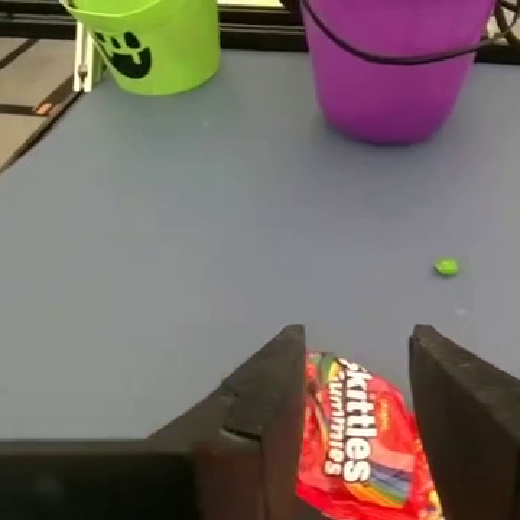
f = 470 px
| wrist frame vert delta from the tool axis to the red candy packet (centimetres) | down by 10.0 |
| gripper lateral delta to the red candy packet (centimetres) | right by 0.9 |
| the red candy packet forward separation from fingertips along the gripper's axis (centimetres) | 5.5 |
